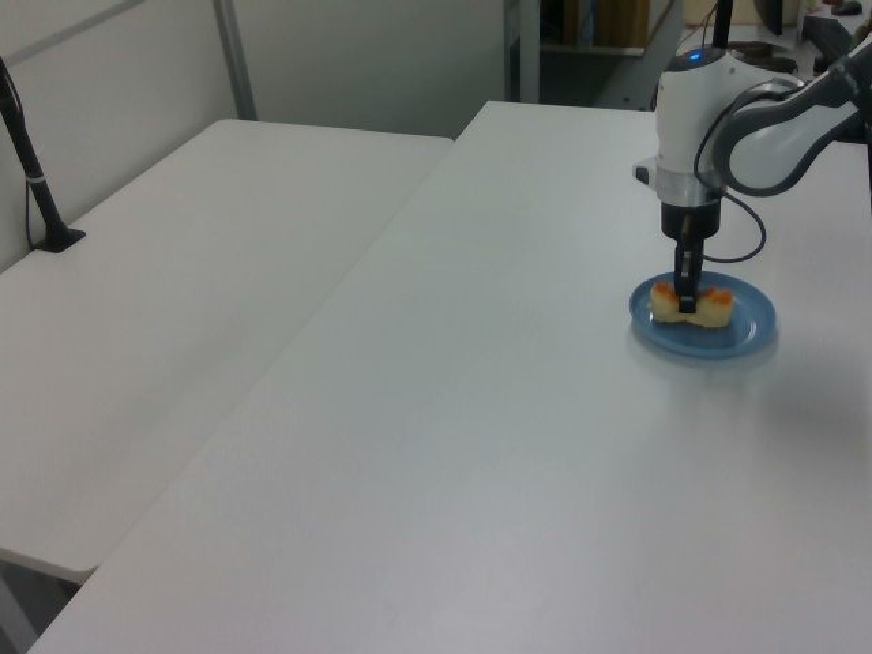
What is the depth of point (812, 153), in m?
0.878
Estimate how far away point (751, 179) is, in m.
0.902
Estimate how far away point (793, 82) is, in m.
0.954
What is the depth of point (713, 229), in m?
1.071
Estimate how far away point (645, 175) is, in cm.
109.6
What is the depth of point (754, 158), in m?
0.887
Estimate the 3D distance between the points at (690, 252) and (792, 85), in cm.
23.8
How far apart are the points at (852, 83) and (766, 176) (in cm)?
11.9
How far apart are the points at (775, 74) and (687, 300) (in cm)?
31.9
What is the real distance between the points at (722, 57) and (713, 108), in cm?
5.6
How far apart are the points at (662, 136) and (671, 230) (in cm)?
13.0
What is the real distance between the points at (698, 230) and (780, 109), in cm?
22.3
